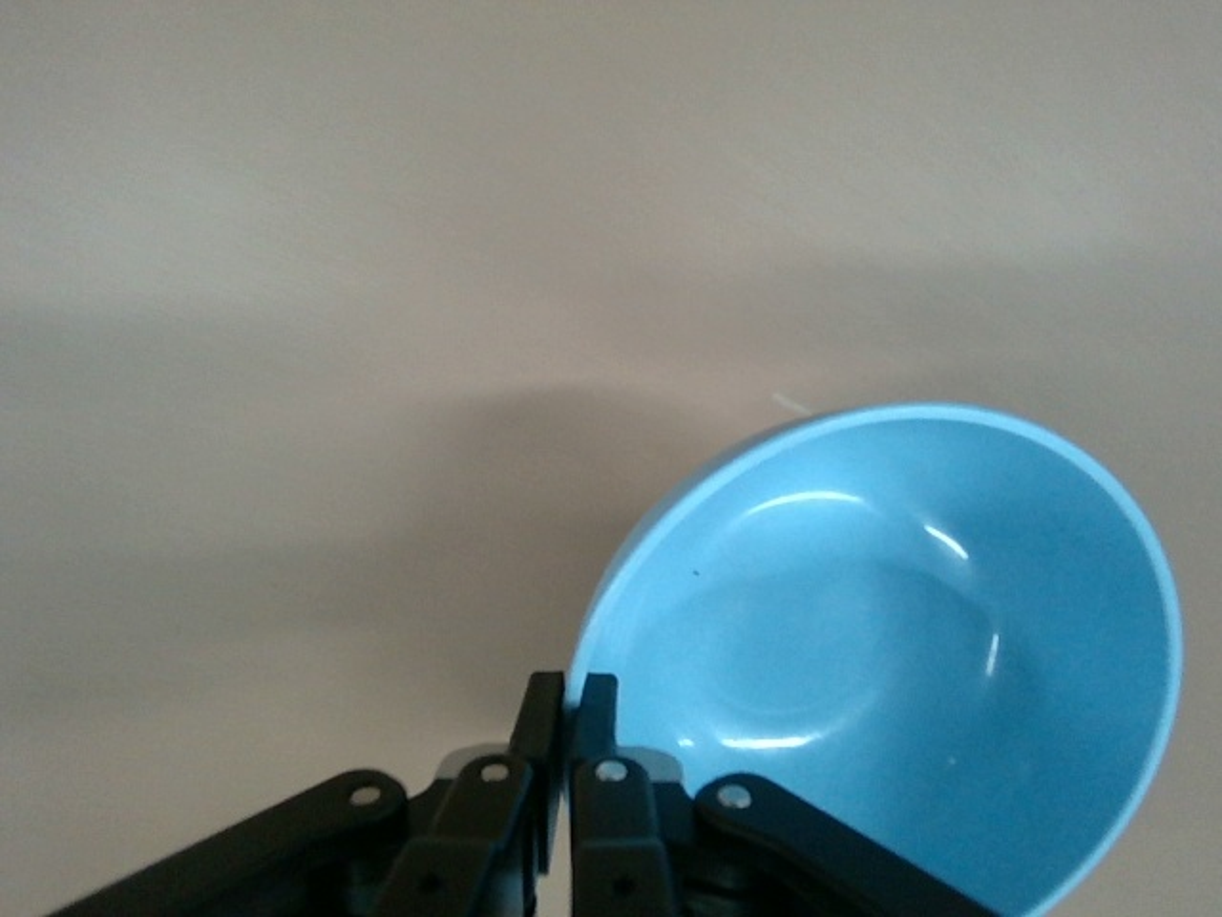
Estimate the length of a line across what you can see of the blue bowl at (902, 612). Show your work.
Real size ≈ 12.6 cm
Opposite edges: (642, 522), (1169, 727)
Apparent size = √((1169 − 642)² + (727 − 522)²) = 565 px
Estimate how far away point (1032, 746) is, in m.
0.180
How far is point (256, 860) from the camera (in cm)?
9.8
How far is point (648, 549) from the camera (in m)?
0.148
